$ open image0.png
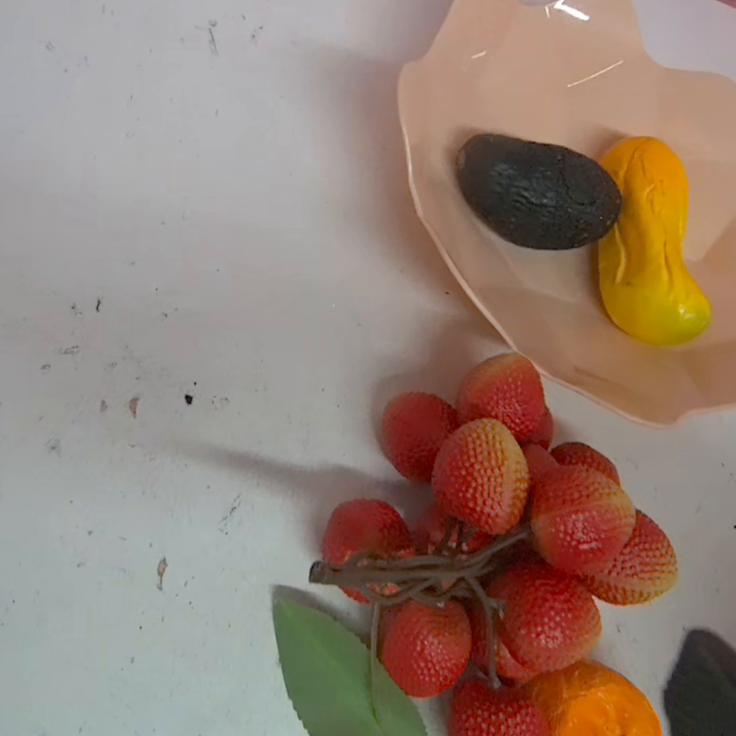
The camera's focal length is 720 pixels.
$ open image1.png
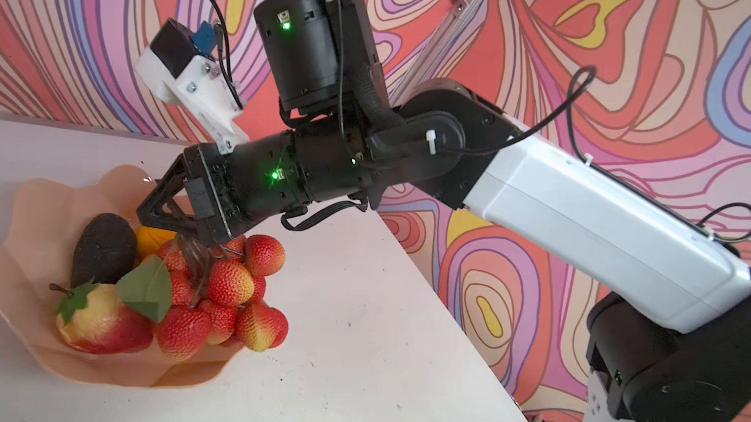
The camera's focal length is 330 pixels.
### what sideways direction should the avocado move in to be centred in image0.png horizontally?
Left

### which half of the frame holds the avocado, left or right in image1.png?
Left

